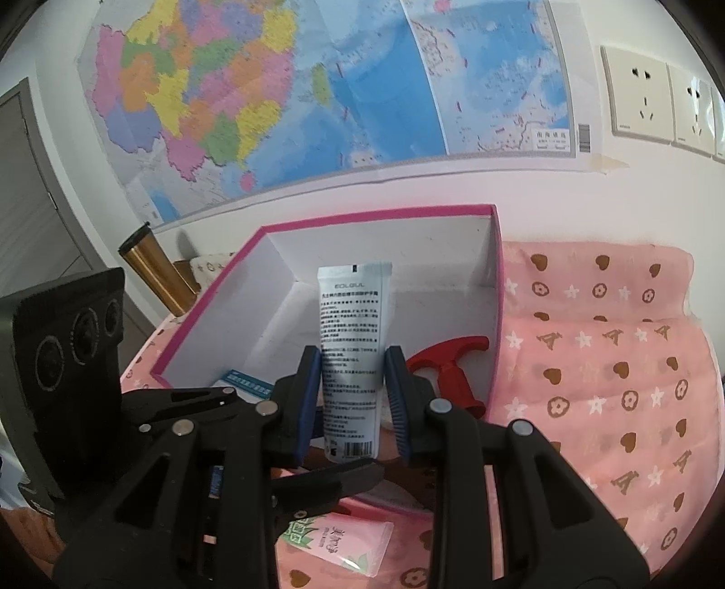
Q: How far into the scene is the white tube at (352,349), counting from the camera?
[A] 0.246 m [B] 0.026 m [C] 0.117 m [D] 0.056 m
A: [C] 0.117 m
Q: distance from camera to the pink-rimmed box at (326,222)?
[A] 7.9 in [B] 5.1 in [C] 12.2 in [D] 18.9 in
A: [C] 12.2 in
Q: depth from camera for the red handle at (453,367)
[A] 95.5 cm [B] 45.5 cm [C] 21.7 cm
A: [C] 21.7 cm
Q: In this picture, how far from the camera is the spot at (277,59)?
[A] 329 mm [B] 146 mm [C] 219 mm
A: [C] 219 mm
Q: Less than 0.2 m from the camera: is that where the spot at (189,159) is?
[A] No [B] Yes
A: [A] No
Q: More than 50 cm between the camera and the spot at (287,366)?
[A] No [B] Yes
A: [A] No
